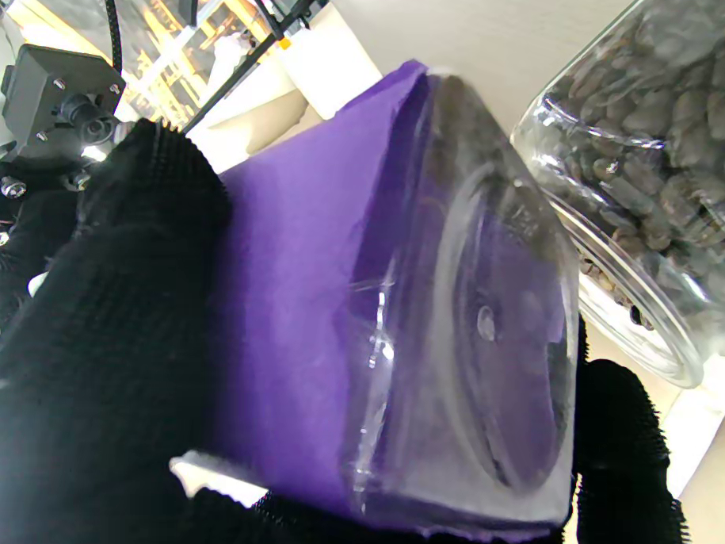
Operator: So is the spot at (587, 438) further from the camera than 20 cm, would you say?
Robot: nope
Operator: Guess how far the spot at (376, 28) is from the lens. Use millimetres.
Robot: approximately 702 mm
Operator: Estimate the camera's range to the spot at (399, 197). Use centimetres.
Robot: approximately 6.0 cm
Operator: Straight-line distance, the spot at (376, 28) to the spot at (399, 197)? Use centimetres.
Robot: approximately 74.4 cm
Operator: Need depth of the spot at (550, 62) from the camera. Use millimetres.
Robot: approximately 373 mm
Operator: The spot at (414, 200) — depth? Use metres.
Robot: approximately 0.061 m
